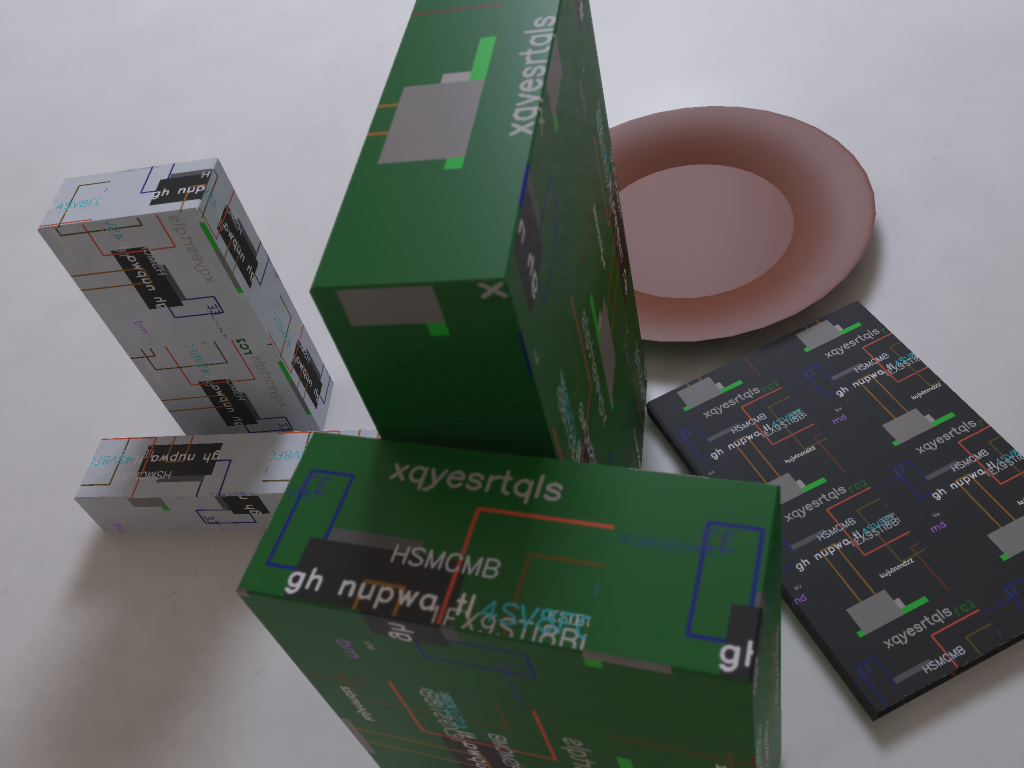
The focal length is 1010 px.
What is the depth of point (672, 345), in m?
0.59
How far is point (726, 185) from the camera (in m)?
0.67
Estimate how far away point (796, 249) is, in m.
0.61
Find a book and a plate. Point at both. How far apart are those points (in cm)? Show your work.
Book: pixel (869, 500), depth ~ 49.1 cm
Plate: pixel (735, 218), depth ~ 64.6 cm
Gap in the image plane ~ 16.5 cm
Depth gap = 64.6 - 49.1 = 15.5 cm
Distance = sqrt(gap in the image plane**2 + depth gap**2) = sqrt(16.5**2 + 15.5**2) = 22.6 cm
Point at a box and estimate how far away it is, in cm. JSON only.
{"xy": [490, 243], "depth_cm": 27.2}
